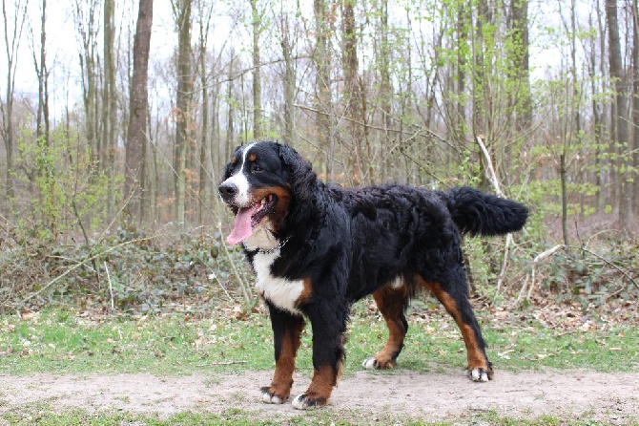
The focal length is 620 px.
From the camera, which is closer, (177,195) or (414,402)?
(414,402)

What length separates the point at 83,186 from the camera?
10359 mm

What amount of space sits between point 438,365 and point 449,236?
1.26 m

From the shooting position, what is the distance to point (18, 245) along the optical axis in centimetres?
1012

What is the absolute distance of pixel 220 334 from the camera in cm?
735

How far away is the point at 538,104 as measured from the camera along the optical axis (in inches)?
410

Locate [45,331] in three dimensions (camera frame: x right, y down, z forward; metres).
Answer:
(-3.28, 1.42, 7.39)

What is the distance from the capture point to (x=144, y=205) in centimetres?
1912

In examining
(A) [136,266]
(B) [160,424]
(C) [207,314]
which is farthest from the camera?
(A) [136,266]

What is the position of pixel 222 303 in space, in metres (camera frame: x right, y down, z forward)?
(-1.45, 1.35, 9.27)

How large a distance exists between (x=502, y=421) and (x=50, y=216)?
897cm

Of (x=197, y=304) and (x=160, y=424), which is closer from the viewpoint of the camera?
(x=160, y=424)

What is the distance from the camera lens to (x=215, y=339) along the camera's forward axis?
709 centimetres

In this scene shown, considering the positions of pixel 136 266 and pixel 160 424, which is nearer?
pixel 160 424

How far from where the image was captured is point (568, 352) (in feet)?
20.4

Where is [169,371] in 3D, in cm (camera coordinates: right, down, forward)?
(-136, 143, 559)

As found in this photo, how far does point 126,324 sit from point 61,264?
270 cm

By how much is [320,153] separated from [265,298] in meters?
6.49

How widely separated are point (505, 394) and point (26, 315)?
687 cm

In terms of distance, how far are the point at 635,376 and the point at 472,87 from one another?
6126mm

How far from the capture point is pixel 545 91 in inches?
408

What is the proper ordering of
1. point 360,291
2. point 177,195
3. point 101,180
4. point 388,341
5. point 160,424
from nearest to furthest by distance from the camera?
point 160,424 → point 360,291 → point 388,341 → point 101,180 → point 177,195

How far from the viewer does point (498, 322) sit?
7.83 metres
